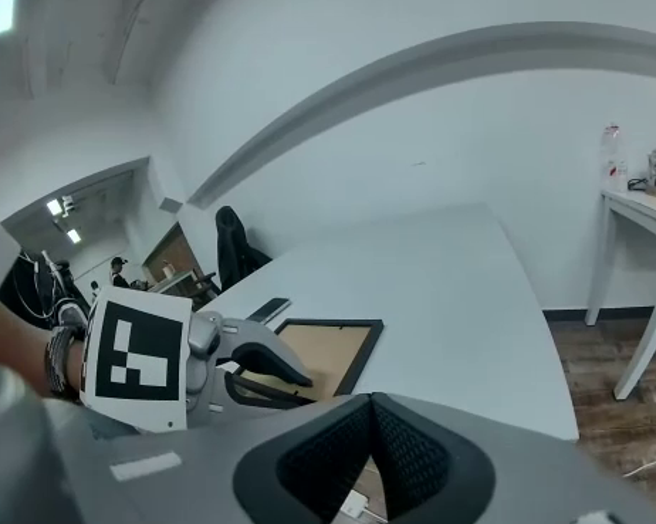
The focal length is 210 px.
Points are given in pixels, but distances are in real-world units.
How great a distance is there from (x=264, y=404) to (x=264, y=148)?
5.258 ft

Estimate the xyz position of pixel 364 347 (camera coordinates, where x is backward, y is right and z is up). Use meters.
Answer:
(-0.271, 0.046, -0.115)

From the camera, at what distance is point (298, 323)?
1.316 ft

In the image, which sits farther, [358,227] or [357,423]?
[358,227]

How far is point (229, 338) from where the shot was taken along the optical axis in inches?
7.47

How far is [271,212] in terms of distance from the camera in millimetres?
1652

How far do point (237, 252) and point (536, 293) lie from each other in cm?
196.1

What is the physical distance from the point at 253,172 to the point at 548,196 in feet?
5.985

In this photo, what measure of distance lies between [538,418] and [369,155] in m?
1.202

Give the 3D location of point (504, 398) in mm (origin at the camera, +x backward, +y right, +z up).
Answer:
(-126, 155, -122)

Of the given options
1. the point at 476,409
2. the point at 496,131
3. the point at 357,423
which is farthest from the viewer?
the point at 496,131

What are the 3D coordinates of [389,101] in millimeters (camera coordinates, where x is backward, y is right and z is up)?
(-903, 259, 788)

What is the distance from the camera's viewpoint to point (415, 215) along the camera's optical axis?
38.60 inches

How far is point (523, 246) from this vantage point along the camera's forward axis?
78.3 centimetres

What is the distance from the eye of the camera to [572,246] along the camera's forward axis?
62.0 cm

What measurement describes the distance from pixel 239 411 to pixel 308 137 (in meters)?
1.376

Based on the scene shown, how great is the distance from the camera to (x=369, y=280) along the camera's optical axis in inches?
18.60

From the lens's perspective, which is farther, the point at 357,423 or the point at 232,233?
the point at 232,233

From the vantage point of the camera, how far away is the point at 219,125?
1.410 meters

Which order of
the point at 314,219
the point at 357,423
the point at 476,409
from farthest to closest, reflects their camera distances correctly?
the point at 314,219, the point at 476,409, the point at 357,423

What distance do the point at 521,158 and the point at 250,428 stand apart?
1164 mm

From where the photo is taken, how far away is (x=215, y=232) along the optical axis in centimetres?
223.0
